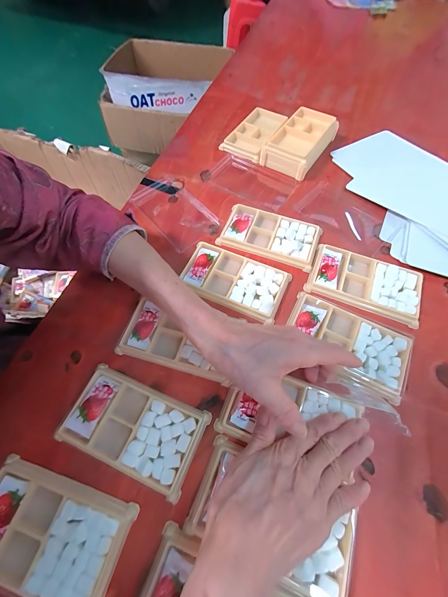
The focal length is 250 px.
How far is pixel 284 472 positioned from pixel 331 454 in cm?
5.2

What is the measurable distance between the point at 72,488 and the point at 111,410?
0.069 meters

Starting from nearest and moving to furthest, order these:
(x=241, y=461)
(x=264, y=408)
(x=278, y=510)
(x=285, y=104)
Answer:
(x=278, y=510) < (x=241, y=461) < (x=264, y=408) < (x=285, y=104)

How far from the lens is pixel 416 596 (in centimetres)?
20.2

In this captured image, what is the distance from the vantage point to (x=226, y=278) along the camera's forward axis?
0.337 metres

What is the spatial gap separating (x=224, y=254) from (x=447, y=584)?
1.225 ft

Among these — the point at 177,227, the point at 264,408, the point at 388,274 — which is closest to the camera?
the point at 264,408

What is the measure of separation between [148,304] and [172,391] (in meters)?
0.106

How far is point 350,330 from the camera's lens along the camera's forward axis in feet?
0.980

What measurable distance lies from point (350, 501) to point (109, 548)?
0.202m

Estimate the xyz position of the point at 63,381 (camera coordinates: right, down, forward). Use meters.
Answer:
(-0.180, 0.093, 0.283)

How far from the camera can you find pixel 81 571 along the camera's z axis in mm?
204

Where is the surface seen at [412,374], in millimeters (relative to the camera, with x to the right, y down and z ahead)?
(211, 85, 283)

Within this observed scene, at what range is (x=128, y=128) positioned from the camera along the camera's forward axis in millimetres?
1261

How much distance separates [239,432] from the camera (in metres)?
0.247

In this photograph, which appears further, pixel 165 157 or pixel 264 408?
pixel 165 157

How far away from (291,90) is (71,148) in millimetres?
523

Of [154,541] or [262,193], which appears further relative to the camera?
[262,193]

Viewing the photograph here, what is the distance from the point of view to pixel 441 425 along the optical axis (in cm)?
25.8

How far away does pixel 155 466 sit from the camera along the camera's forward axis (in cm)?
23.5

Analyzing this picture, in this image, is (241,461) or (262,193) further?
(262,193)

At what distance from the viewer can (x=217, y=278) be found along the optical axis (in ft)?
1.119

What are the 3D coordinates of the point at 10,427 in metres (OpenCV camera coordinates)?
(-0.219, 0.132, 0.260)
